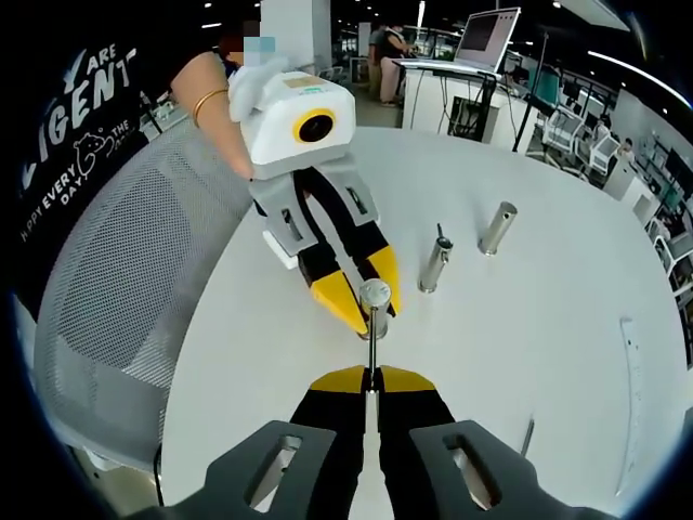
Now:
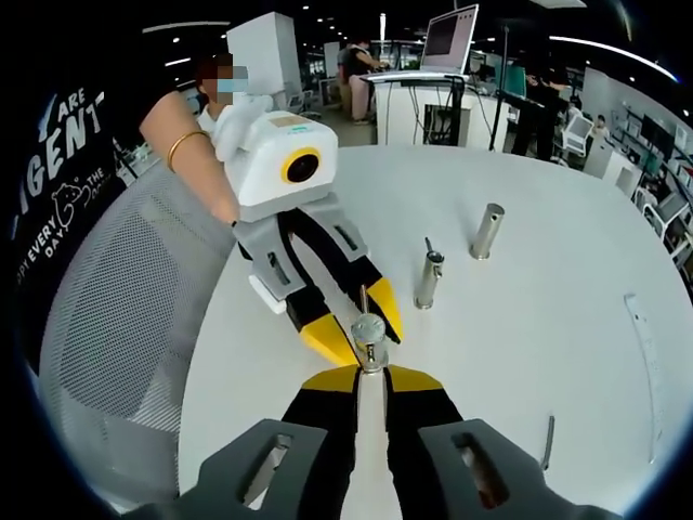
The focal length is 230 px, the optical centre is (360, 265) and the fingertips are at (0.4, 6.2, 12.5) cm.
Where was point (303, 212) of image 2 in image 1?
[318, 172]
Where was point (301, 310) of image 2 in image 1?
[312, 266]
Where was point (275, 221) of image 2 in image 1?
[291, 179]
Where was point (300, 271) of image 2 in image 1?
[313, 228]
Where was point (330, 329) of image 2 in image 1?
[339, 287]
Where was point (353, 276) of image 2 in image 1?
[359, 241]
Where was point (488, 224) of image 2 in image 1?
[500, 222]
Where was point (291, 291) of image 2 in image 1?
[303, 247]
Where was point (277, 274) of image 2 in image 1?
[291, 231]
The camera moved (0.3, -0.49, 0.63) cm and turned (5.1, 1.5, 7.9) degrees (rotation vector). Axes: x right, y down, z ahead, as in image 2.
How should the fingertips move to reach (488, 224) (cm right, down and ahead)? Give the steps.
In image 1: (500, 222)
Lens distortion: too large to triangulate
Depth ~ 19.7 cm
Right of the camera ~ 12.5 cm
Down from the camera ~ -4.0 cm
Offset = (right, down, depth) - fingertips = (12.5, -4.0, 19.7) - (0.4, 6.2, 12.5) = (12.1, -10.2, 7.2) cm
Would the fingertips close on that exact spot? no
